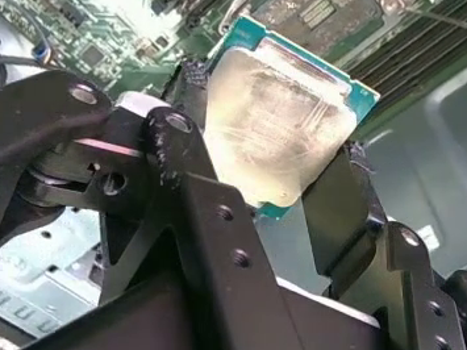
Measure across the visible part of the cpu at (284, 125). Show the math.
True size: about 4.4 cm
Edge pixels: (210, 66), (329, 161)
Apparent size = sqrt((329 - 210)^2 + (161 - 66)^2) = 152 px
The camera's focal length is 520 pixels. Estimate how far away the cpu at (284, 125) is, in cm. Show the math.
Depth = focal length * true size / apparent size = 520 * 4.4 / 152 = 15.1 cm
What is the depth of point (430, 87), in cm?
33.4
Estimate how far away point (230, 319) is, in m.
0.067
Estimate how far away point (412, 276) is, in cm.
10.0
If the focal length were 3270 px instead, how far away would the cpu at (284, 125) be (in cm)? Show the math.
Depth = focal length * true size / apparent size = 3270 * 4.4 / 152 = 94.7 cm
